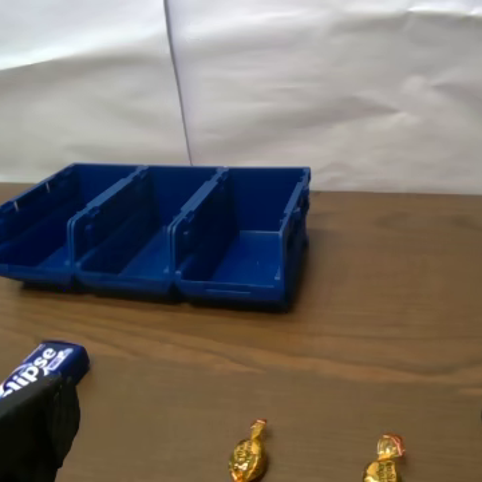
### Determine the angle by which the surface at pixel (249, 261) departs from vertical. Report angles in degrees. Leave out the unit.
88

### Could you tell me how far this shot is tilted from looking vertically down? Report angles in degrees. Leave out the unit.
61

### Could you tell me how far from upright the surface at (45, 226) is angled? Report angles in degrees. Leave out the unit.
6

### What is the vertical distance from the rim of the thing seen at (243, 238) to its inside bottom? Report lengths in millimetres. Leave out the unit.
79

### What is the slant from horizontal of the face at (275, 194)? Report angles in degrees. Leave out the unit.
85

